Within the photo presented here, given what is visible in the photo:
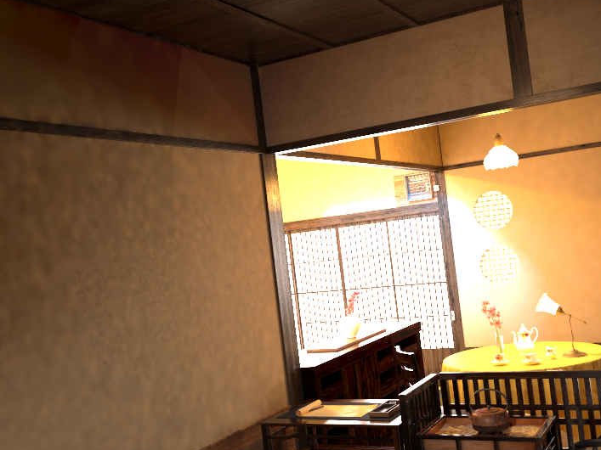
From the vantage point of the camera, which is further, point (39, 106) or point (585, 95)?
point (585, 95)

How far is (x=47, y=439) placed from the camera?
319 centimetres

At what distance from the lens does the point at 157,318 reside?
3919mm

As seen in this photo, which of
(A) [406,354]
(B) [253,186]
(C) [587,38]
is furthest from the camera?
(A) [406,354]

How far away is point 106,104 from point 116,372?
4.36ft

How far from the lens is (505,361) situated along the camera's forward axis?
233 inches

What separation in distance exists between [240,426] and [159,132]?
1.80 m

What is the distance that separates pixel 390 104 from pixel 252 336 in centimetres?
168

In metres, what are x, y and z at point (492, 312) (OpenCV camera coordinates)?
(1.61, 0.74, 6.32)

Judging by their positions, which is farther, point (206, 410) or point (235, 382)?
point (235, 382)

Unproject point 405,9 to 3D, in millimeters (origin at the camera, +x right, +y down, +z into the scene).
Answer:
(588, -1204, 4251)

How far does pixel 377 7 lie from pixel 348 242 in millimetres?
7427

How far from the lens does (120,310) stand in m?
3.68

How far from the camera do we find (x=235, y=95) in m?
4.85

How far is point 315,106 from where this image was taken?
4.92m

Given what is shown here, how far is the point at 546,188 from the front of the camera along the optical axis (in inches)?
315

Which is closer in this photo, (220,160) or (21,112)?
(21,112)

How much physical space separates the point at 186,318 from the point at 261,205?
1.13 metres

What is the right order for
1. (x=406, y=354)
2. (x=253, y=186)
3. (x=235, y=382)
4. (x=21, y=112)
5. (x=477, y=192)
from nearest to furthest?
(x=21, y=112) < (x=235, y=382) < (x=253, y=186) < (x=406, y=354) < (x=477, y=192)

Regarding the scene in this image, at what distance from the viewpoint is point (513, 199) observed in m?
8.17

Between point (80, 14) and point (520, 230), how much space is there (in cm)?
575

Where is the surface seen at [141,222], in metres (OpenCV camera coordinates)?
(-0.83, -0.02, 3.90)

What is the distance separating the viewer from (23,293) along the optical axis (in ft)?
10.4
